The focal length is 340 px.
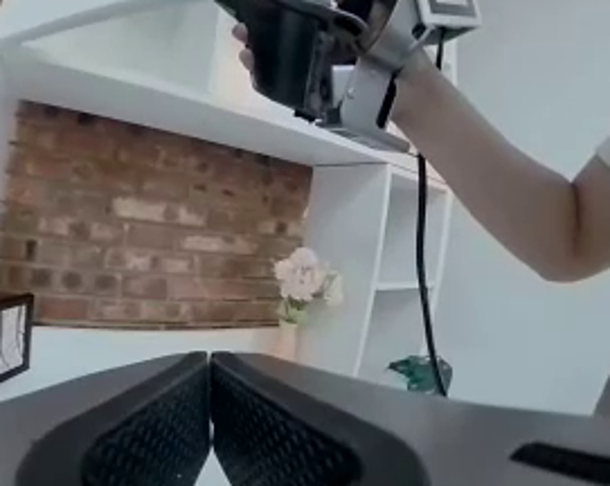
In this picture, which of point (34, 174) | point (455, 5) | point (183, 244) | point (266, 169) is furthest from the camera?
point (266, 169)

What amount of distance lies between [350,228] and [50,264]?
64.5 centimetres

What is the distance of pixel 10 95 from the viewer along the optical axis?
344 millimetres

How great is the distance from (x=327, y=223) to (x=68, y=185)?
1.919 feet

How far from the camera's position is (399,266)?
0.986 m

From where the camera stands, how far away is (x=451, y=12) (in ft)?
0.673

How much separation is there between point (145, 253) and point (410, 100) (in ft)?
2.067

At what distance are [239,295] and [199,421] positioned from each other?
2.616ft

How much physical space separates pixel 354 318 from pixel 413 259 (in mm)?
299

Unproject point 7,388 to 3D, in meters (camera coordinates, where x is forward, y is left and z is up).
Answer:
(0.434, 0.486, -0.280)

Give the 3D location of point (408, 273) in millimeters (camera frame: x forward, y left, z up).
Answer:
(962, -283, -85)

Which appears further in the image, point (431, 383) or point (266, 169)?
point (266, 169)

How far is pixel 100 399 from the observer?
72 millimetres

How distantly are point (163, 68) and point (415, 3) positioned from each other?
561mm

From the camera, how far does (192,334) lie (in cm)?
73.2

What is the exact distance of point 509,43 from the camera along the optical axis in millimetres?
1049

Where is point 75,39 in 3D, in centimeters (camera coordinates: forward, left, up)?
(45.4, 40.7, 37.2)

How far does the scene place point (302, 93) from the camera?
256mm

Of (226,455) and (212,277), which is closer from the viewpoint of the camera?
(226,455)

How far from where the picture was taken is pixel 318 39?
0.230 metres

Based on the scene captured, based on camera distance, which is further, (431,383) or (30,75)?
(431,383)

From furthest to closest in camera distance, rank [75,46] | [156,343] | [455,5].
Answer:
[156,343]
[75,46]
[455,5]

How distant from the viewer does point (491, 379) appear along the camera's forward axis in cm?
110.6
